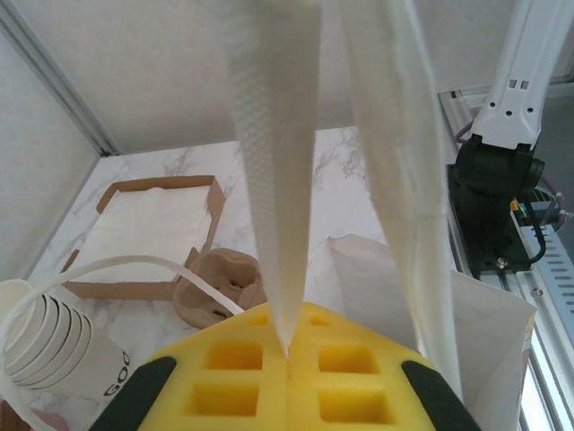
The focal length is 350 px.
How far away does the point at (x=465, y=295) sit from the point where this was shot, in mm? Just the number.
185
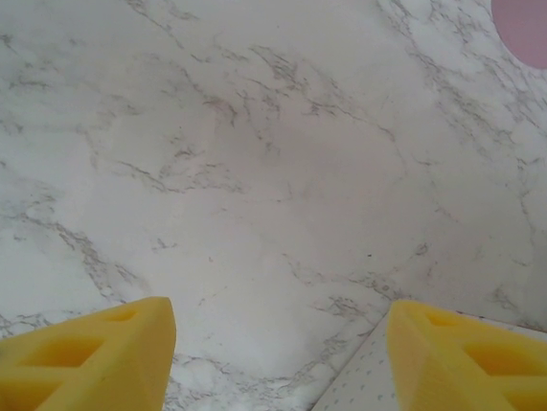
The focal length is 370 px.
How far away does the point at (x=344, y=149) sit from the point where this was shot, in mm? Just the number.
285
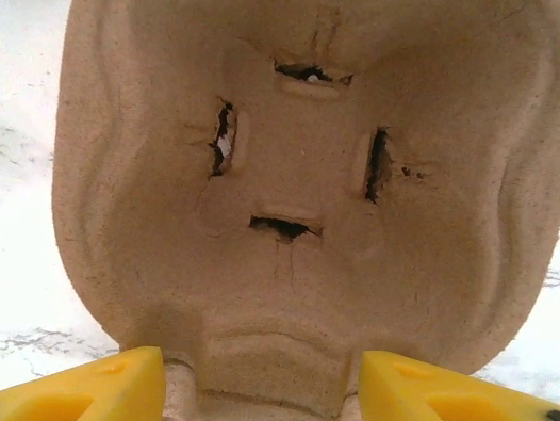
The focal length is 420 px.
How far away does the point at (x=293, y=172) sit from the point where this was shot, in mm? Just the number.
125
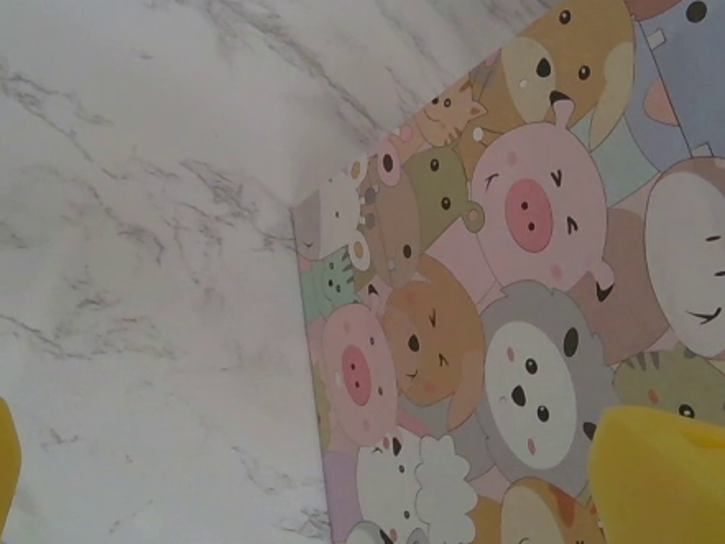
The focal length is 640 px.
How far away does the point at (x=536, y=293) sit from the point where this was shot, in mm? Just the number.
234
